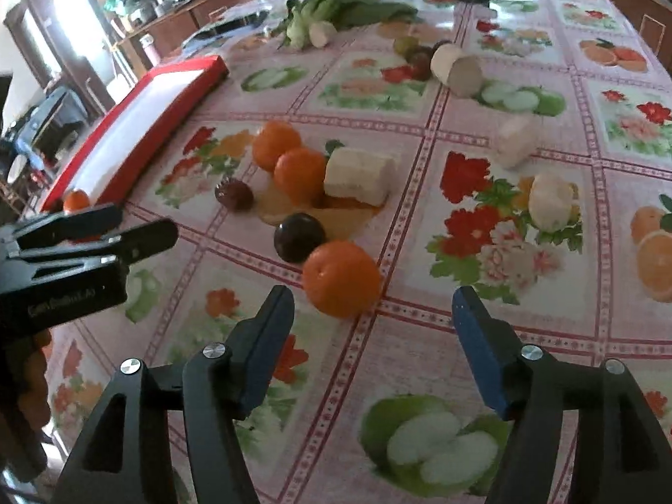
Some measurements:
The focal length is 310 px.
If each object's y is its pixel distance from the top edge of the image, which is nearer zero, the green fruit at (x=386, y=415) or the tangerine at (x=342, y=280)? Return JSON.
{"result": "the tangerine"}
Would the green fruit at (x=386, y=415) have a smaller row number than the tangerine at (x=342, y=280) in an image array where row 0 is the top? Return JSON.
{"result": "no"}
